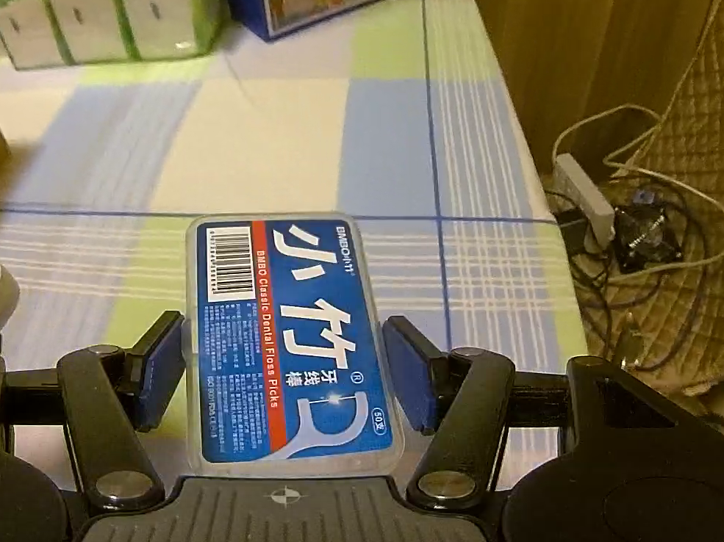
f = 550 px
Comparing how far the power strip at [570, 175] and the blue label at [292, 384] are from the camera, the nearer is the blue label.
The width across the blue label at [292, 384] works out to 4.3 centimetres.
